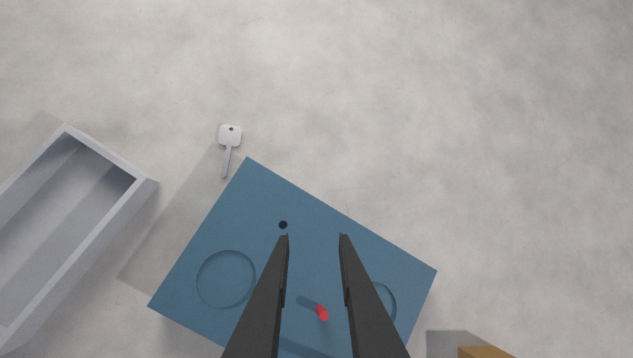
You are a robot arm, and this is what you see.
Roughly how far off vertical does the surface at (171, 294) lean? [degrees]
about 90°
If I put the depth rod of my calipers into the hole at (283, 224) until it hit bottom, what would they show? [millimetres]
about 8 millimetres
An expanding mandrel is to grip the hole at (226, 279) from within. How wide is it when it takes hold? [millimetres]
about 48 millimetres
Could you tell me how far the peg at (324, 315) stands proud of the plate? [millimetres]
about 17 millimetres
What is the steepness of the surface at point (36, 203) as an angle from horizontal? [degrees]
about 0°
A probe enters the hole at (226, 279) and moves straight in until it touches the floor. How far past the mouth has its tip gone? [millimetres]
about 3 millimetres
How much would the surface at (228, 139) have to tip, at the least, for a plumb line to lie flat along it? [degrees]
about 90°
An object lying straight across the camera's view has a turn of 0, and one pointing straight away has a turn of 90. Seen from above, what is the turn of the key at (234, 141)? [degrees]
about 84°
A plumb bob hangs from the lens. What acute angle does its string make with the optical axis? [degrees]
about 14°
